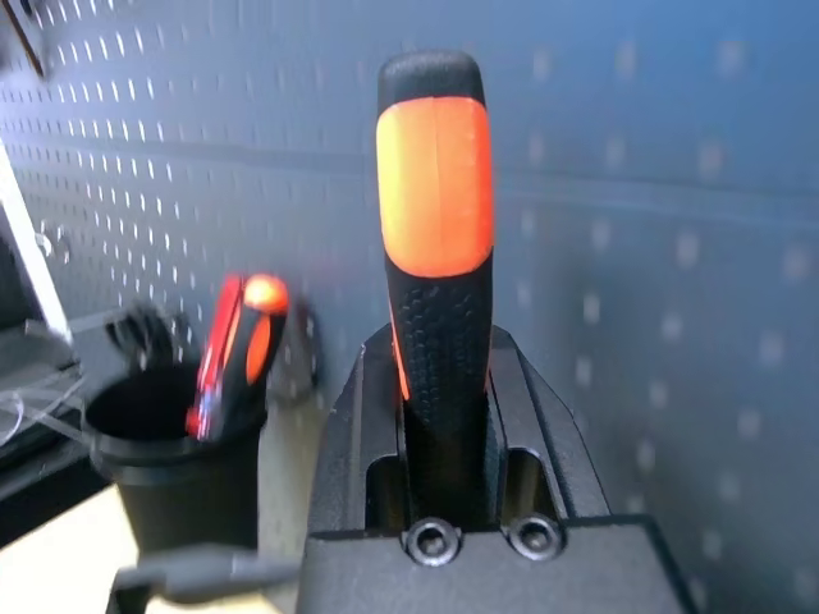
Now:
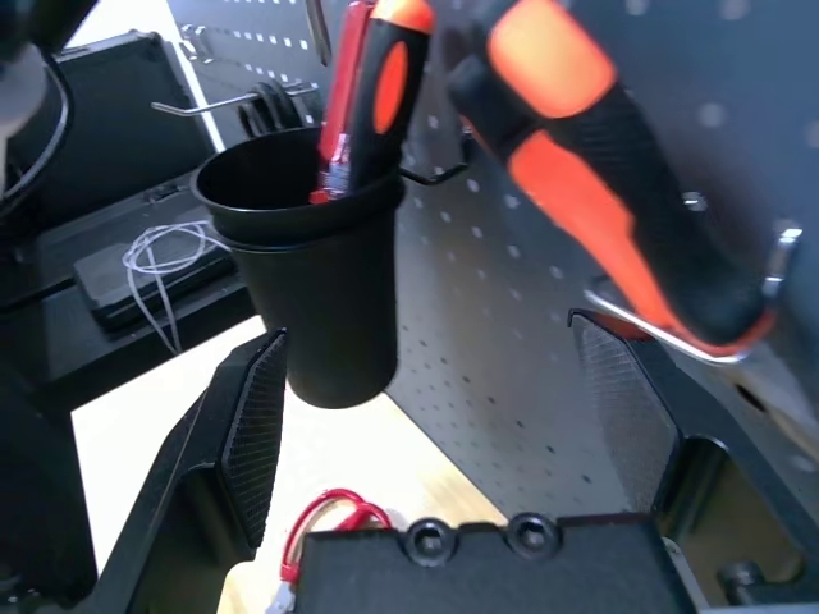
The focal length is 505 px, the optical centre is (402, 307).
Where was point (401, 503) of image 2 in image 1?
out of view
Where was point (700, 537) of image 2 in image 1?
on the gripper
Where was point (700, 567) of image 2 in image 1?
on the gripper
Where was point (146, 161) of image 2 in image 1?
out of view
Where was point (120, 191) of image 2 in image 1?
out of view
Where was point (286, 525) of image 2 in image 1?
out of view
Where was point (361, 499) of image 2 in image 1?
out of view
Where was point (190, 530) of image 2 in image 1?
on the gripper
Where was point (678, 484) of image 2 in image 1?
on the gripper
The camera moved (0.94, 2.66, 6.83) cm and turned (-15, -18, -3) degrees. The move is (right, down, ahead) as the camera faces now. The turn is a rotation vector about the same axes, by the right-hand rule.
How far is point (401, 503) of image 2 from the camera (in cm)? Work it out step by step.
Match in image 1: out of view, so can't triangulate
Depth by eye ≈ 43.2 cm
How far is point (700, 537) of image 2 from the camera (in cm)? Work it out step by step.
Match in image 1: it moves with the camera, so can't triangulate
Depth by eye ≈ 8.2 cm
